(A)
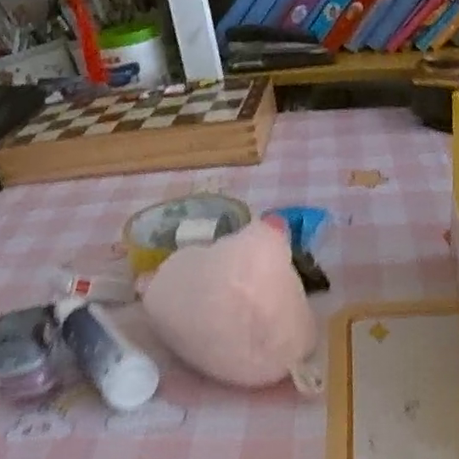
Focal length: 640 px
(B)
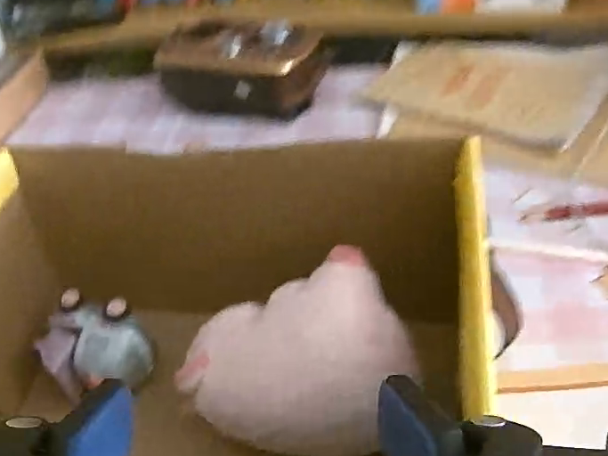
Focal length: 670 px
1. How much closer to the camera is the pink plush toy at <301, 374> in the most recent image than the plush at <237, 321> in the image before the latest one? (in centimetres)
5.5
